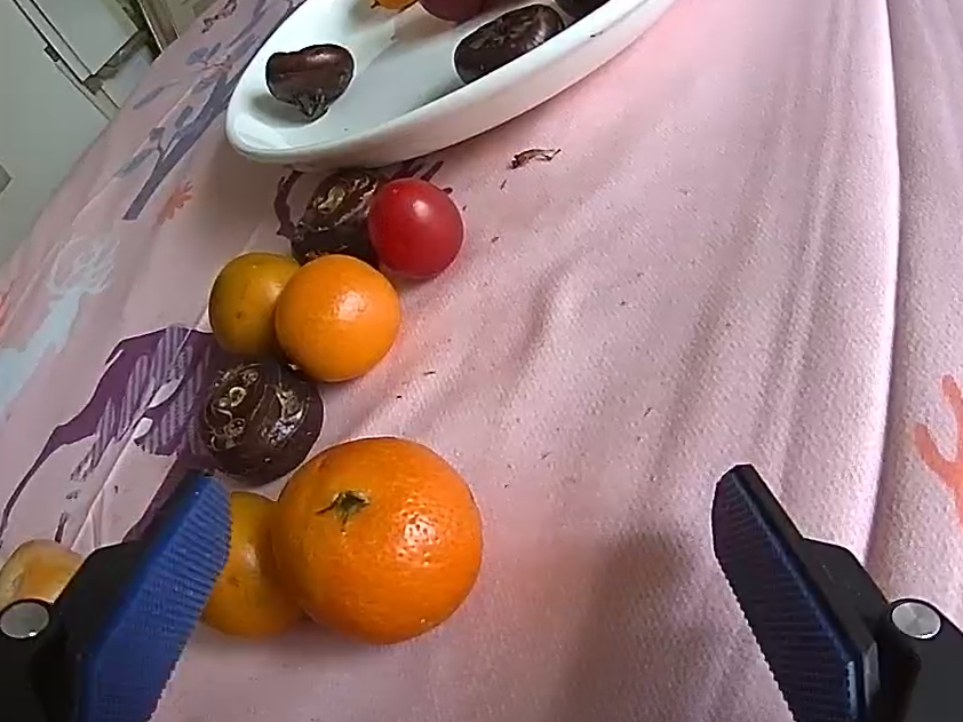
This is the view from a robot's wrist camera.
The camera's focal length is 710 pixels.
From the red plum seen at (414,228), in which camera directions and by how much does the yellow-orange persimmon seen at (36,572) lie? Left/right, up/down, forward/back please.
Answer:
Left by 12.0 cm, down by 10.7 cm, back by 3.0 cm
Relative to where the red plum is, is the large orange seen at (376,538) farther from the lens or closer to it?
Answer:
Closer
What horizontal direction, left or right, takes the yellow-orange persimmon to the large orange seen at (376,538) in this picture?
Answer:
Right
